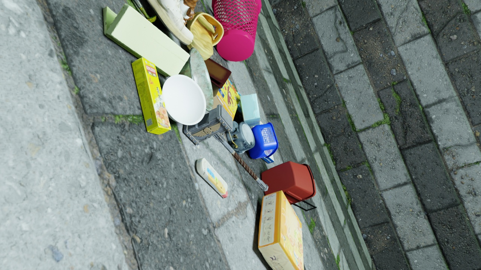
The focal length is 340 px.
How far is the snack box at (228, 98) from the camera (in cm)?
97.7
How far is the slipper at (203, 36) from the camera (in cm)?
99.0
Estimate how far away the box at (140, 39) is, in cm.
70.1
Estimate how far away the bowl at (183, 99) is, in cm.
73.2
